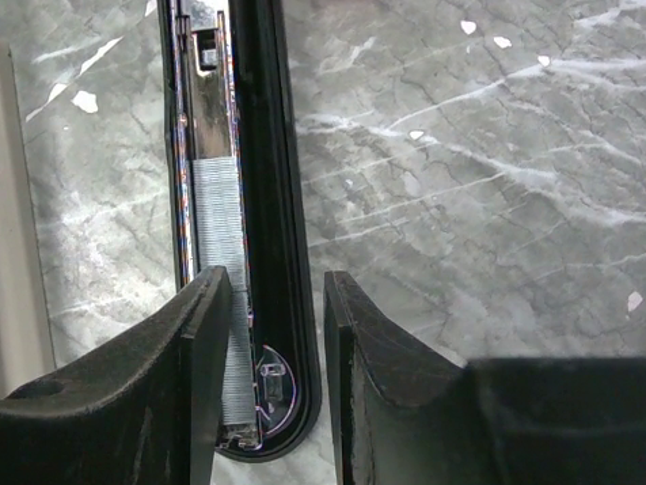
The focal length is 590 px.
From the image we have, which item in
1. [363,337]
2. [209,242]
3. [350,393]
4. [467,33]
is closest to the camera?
[350,393]

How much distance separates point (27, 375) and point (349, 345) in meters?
0.138

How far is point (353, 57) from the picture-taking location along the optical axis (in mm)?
177

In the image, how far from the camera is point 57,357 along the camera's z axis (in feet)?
0.627

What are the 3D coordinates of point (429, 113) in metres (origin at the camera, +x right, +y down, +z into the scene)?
(0.032, -0.039, 0.176)

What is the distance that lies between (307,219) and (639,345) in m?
0.103

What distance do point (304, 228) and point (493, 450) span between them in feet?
0.480

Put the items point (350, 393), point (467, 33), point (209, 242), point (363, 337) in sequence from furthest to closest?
1. point (467, 33)
2. point (209, 242)
3. point (363, 337)
4. point (350, 393)

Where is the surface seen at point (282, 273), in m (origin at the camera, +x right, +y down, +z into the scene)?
(-0.011, 0.009, 0.165)

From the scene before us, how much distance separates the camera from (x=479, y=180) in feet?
0.576

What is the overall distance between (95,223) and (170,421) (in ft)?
0.390

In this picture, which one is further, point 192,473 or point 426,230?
point 426,230

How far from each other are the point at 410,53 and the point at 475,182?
0.142ft

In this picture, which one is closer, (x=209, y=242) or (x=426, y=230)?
(x=209, y=242)

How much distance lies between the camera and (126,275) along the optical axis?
0.187 metres

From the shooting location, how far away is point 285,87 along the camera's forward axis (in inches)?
6.84

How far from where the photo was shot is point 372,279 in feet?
0.591

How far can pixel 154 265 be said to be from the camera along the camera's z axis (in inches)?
7.31

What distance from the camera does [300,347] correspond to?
0.169 metres

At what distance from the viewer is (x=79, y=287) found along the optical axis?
0.188 metres

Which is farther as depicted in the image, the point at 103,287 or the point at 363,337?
the point at 103,287

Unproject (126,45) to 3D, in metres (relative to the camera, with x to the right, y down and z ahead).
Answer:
(-0.063, -0.063, 0.182)

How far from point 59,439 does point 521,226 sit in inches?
6.01
